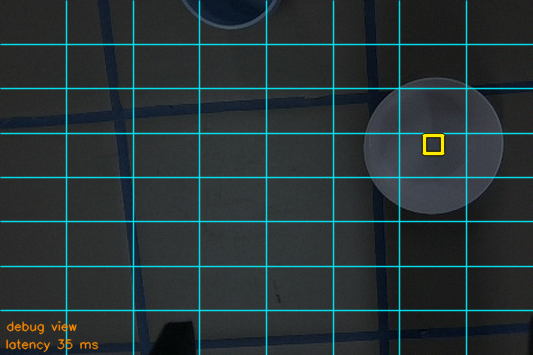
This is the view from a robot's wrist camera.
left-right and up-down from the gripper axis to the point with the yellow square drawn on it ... 0.089 m to the right / 0.012 m up
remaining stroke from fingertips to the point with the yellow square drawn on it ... 0.325 m
